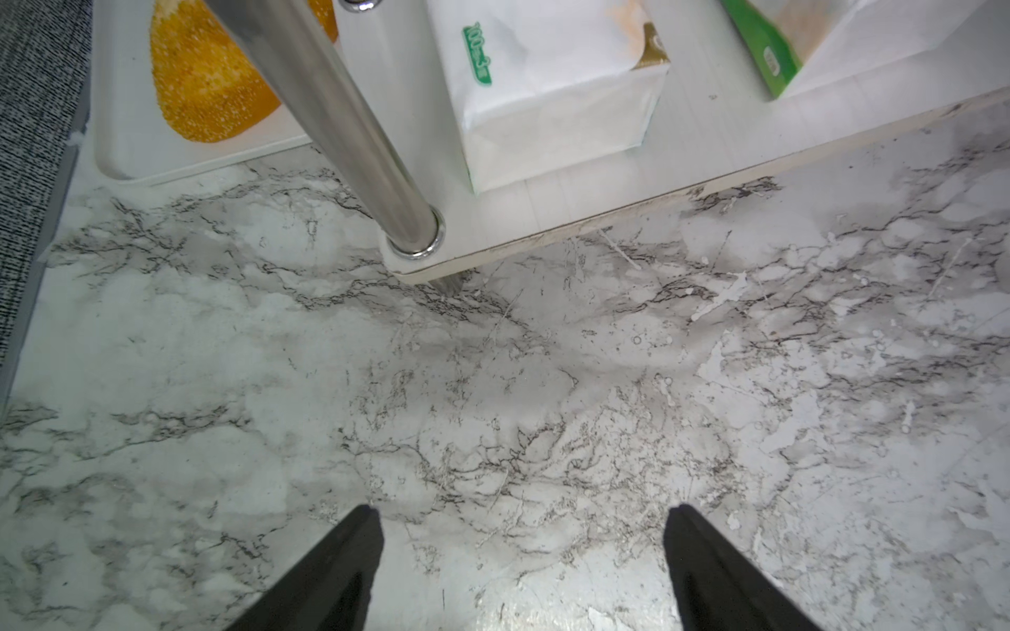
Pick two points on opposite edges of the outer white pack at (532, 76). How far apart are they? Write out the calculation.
Actual size ~ 8.1 cm
Edges: (450, 97), (661, 43)
Apparent size = sqrt((661 - 450)**2 + (97 - 43)**2) = 218 px
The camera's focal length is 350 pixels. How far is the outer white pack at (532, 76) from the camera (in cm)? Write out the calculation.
Depth = focal length * actual size / apparent size = 350 * 8.1 / 218 = 13.0 cm
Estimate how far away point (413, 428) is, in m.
0.225
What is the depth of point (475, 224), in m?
0.181
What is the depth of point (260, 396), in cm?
23.4
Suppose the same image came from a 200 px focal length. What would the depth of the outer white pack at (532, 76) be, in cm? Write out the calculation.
Depth = focal length * actual size / apparent size = 200 * 8.1 / 218 = 7.4 cm
